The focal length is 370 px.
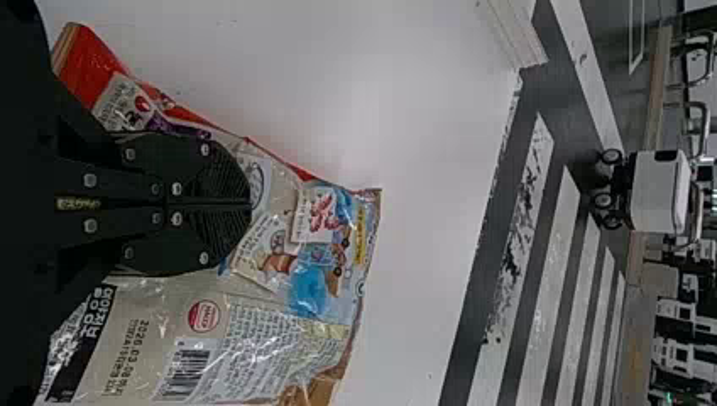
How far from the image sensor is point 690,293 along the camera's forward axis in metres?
6.789

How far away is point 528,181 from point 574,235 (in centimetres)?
121.0

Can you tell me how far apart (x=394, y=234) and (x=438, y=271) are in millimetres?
93

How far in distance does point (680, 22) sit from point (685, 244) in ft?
14.994

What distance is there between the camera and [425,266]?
0.400 metres

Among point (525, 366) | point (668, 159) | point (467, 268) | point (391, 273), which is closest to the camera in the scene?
point (391, 273)

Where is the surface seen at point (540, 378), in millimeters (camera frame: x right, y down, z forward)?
(1377, 1384, 2853)

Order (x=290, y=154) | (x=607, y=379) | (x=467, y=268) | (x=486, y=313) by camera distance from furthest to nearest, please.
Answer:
1. (x=607, y=379)
2. (x=486, y=313)
3. (x=467, y=268)
4. (x=290, y=154)

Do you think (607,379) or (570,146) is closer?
(570,146)

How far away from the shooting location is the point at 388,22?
34.6 centimetres

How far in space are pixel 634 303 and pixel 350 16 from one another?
22.520 ft

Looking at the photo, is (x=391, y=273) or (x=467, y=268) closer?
(x=391, y=273)

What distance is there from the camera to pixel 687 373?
22.174 ft

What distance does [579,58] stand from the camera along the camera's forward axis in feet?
10.594

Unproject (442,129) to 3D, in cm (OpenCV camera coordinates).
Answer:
(8.8, -8.1, 41.3)

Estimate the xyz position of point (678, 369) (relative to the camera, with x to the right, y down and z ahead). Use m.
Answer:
(5.855, 3.134, 6.792)

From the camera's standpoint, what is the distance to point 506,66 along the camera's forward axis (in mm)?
518

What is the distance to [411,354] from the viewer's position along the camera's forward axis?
38.9 cm

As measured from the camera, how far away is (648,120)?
5.756 meters

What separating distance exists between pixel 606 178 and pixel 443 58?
4.562 metres

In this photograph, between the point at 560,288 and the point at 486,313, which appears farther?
the point at 560,288

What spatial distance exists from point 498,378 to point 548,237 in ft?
3.806

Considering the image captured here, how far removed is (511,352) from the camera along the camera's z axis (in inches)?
96.23
